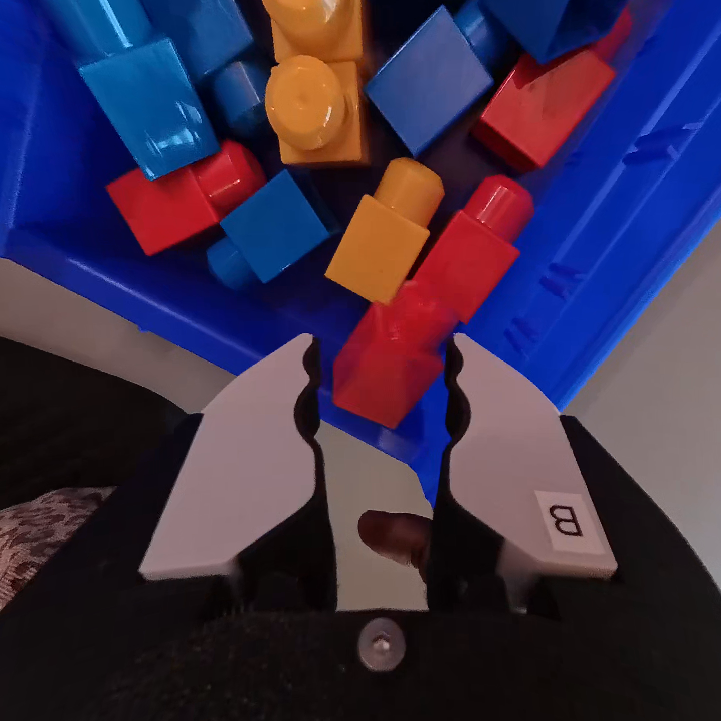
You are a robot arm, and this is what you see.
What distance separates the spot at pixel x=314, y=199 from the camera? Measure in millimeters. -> 180 millimeters
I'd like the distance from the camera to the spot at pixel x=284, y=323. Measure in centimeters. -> 21 centimeters
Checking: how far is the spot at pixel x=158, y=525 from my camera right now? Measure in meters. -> 0.07 meters
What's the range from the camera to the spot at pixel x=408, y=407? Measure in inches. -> 6 inches
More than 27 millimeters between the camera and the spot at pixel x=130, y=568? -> Yep
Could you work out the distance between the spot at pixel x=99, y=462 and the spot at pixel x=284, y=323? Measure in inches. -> 6 inches
